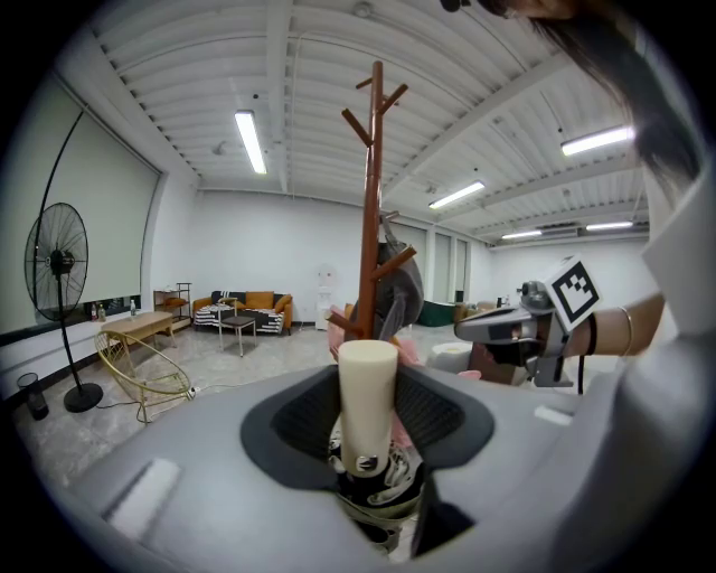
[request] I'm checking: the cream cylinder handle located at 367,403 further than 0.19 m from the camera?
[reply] nope
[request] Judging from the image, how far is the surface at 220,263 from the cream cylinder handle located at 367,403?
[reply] about 3.73 m
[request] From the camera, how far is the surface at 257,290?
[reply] about 2.89 m
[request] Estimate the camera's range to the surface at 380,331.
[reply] about 0.29 m
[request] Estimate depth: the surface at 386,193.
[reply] about 2.90 m
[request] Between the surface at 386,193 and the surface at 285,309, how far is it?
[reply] about 2.74 m
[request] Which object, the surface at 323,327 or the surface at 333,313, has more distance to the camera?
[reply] the surface at 323,327
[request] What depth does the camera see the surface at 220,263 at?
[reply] about 2.65 m
